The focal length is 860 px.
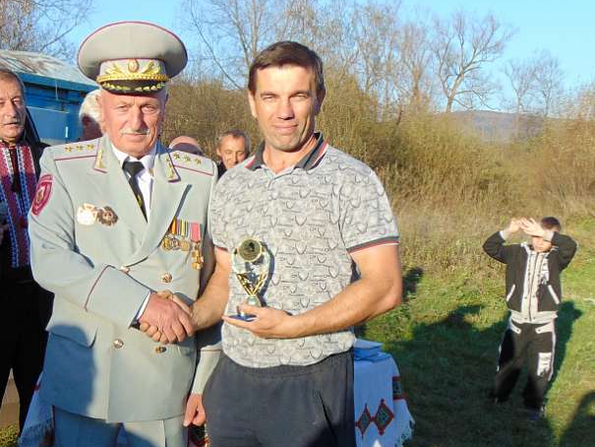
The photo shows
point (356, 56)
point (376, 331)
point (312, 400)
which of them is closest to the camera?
point (312, 400)

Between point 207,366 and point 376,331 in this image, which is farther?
point 376,331

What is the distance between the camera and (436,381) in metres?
7.92

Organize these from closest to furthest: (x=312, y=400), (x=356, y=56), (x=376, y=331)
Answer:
1. (x=312, y=400)
2. (x=376, y=331)
3. (x=356, y=56)

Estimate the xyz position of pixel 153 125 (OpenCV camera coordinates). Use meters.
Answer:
(-0.45, -0.31, 2.67)

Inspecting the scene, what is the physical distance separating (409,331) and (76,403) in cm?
814

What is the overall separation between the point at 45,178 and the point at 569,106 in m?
26.5

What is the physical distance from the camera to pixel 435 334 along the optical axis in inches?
402

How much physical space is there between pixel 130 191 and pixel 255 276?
486 millimetres

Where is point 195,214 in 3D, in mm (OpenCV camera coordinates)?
(-324, -30, 2705)

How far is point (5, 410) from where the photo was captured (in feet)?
16.0

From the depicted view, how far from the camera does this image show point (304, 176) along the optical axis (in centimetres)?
250

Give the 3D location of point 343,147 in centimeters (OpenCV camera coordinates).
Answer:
(93, -160, 1871)

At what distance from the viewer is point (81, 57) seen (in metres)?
2.70

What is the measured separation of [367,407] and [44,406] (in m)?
2.13

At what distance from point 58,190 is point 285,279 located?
0.75 meters

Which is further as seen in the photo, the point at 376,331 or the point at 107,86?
the point at 376,331

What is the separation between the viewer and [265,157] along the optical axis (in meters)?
2.62

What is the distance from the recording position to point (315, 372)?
2.46 m

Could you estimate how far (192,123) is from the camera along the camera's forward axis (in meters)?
19.1

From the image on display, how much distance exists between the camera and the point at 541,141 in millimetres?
26469

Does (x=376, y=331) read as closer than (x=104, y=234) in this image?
No

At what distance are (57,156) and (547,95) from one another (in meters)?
28.8
